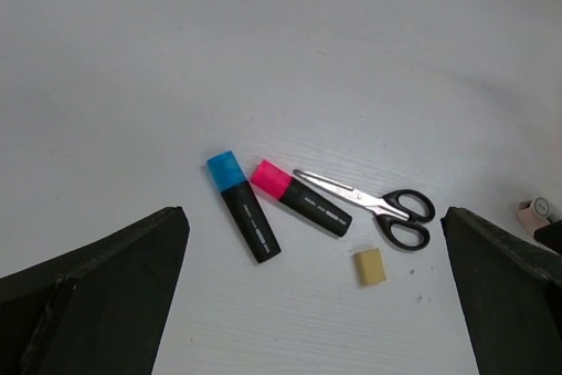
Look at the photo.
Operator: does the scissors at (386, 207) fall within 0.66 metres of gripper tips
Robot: yes
